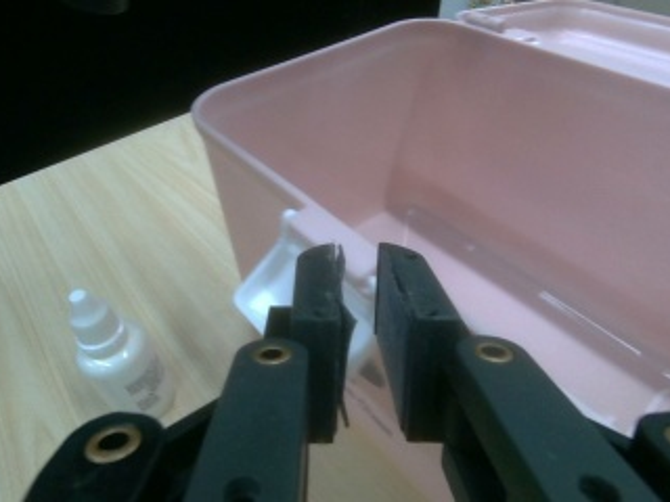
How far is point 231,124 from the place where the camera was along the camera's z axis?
0.21 metres

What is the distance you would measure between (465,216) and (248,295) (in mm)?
193

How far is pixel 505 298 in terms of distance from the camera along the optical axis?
27.1 cm

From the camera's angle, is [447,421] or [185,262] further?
[185,262]

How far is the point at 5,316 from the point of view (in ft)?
0.89

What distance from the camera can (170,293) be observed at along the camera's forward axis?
28.0cm

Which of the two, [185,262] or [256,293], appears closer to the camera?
[256,293]

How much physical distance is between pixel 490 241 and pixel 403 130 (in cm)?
8.9

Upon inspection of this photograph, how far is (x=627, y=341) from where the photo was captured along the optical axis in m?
0.24

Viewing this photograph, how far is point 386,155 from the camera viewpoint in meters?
0.30

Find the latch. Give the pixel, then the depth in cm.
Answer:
(277, 279), 14.5 cm

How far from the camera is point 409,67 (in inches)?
10.33

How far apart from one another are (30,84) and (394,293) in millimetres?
657

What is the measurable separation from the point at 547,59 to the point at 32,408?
308mm

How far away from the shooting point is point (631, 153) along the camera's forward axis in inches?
8.15

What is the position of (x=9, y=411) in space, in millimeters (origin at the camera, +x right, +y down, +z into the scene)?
(-169, 83, 227)

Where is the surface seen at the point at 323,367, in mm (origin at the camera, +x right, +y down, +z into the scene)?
(-2, 19, 73)

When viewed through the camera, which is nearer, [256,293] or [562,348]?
[256,293]
